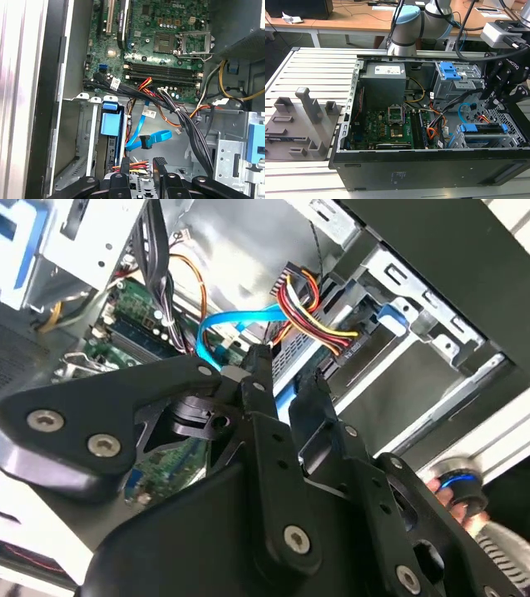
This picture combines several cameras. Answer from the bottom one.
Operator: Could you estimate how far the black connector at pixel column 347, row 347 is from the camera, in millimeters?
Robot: 185 mm
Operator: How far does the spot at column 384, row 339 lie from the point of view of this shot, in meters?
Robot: 0.192 m
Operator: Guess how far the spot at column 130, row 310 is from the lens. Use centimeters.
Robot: 32.4 cm
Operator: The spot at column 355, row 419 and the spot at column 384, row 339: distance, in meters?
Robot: 0.127 m
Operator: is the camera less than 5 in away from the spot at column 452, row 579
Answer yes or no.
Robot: yes
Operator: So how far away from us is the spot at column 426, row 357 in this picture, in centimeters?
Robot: 25.6 cm
